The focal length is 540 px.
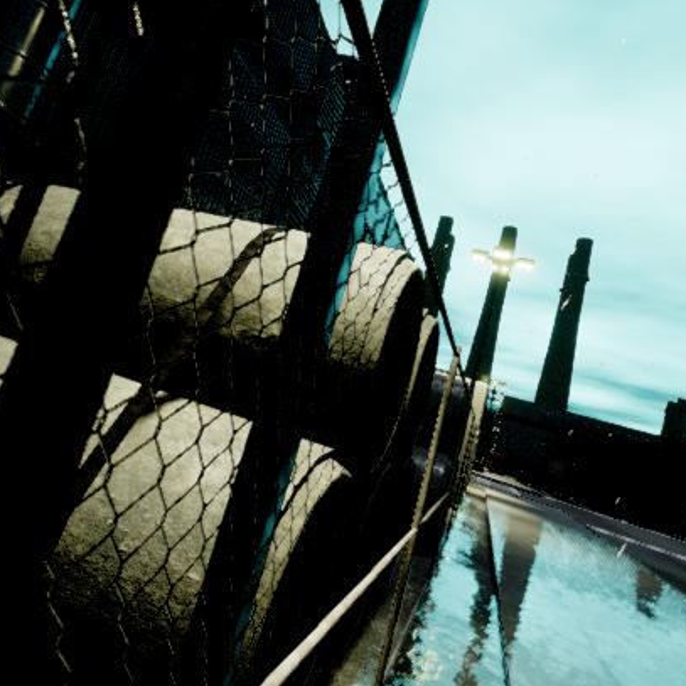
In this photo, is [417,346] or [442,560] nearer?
[417,346]

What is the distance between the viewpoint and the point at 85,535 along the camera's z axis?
301 centimetres

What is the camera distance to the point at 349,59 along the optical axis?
21041 mm

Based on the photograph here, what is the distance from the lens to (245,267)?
4.26 metres

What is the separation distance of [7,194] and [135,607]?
4486mm

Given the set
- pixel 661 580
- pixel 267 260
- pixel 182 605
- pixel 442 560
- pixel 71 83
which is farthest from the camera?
pixel 661 580

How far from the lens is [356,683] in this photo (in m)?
5.23

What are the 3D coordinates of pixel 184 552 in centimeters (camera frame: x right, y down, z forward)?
(-84, 107, 291)

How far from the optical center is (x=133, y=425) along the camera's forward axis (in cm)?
348

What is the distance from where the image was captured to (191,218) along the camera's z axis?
487 centimetres

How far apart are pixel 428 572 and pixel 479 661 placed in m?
2.57

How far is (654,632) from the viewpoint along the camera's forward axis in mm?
10629

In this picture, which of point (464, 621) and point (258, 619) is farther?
point (464, 621)

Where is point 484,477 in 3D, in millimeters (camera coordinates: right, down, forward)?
(13480, 12713, 55875)

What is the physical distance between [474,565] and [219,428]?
10309 mm

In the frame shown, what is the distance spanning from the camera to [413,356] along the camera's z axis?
567 centimetres

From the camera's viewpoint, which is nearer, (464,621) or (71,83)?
(71,83)

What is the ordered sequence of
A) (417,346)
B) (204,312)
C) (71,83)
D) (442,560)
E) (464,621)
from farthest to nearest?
1. (442,560)
2. (464,621)
3. (417,346)
4. (204,312)
5. (71,83)

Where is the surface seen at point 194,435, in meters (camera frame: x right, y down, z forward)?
(-0.97, 0.57, 3.48)

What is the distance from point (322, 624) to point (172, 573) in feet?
3.43

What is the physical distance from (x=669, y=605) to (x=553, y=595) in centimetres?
510

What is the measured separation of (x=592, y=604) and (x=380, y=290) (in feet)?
32.9

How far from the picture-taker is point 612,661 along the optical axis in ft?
26.3
